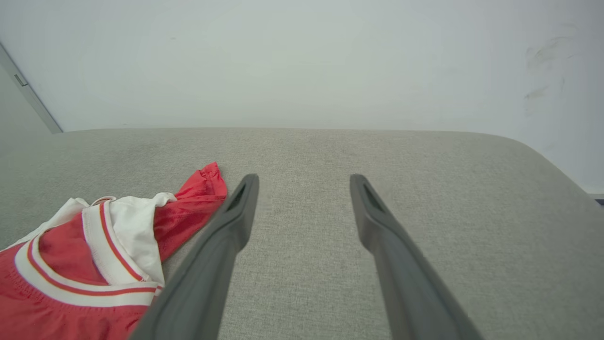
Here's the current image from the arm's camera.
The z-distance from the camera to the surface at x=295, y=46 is 517 mm.
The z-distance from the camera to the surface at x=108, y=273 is 190 mm.
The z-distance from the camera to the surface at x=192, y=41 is 538 mm.
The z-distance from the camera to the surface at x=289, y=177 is 324 mm.
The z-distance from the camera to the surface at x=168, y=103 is 642 mm.
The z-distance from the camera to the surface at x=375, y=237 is 81 mm.
